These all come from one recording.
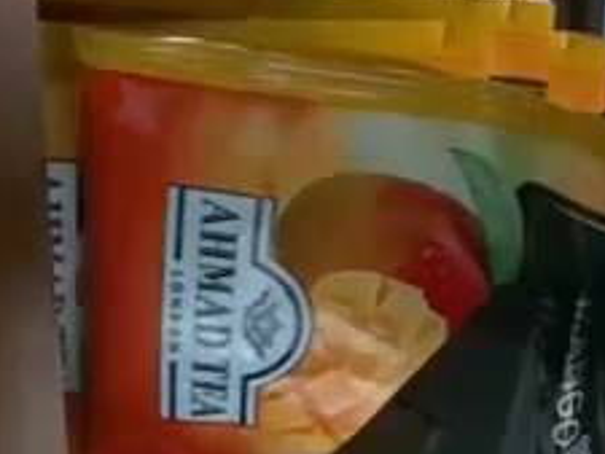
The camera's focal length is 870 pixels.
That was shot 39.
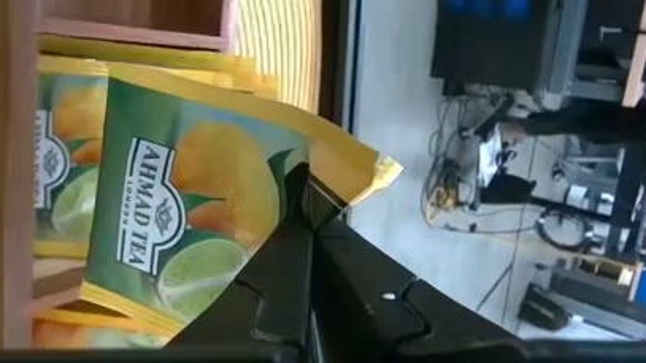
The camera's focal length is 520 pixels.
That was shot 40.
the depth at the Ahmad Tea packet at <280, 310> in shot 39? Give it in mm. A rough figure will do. 104 millimetres.
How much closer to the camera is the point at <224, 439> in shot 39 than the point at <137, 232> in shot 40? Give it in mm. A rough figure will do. 28 millimetres.
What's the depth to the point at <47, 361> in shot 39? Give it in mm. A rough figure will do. 97 millimetres.
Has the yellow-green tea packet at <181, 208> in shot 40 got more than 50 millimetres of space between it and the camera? Yes.
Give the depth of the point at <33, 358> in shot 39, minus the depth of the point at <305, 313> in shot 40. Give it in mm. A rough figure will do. 28 millimetres.
